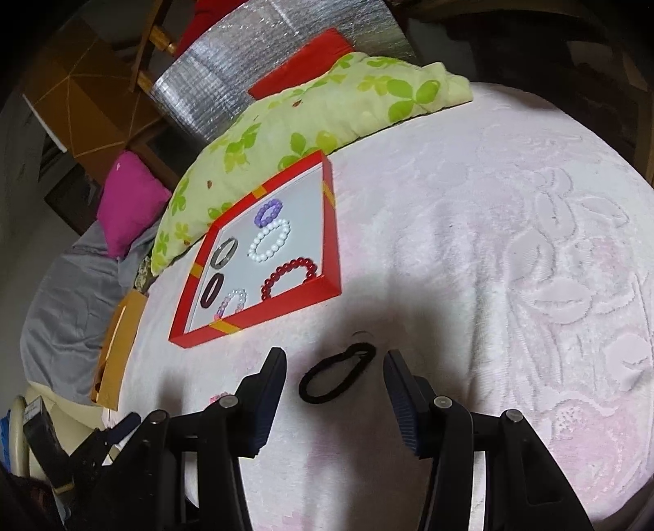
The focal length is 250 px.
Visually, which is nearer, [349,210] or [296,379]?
[296,379]

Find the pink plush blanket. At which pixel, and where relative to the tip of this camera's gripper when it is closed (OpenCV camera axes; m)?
(510, 253), offset (0.136, -0.063, 0.026)

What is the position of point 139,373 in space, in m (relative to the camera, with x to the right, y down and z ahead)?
(-0.405, 0.179, 0.393)

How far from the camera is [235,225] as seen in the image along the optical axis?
0.431m

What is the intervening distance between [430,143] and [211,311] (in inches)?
14.92

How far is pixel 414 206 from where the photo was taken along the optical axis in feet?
0.768

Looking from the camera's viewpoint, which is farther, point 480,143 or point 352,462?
point 480,143

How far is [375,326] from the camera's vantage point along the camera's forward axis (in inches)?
7.29

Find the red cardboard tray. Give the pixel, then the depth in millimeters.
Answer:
[285,308], 232 millimeters

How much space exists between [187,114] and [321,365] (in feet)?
3.878

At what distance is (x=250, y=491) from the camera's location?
160 millimetres

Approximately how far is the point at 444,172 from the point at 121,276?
0.988 m

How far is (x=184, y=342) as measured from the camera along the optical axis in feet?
0.984

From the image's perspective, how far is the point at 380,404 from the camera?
0.495 ft

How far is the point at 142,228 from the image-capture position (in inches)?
29.49

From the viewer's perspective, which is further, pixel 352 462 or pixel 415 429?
pixel 352 462

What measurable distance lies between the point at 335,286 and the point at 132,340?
2.182ft

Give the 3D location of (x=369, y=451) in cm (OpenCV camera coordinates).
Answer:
(2.4, 10.5, 13.7)

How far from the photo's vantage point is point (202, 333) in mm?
273

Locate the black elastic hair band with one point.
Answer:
[337, 372]
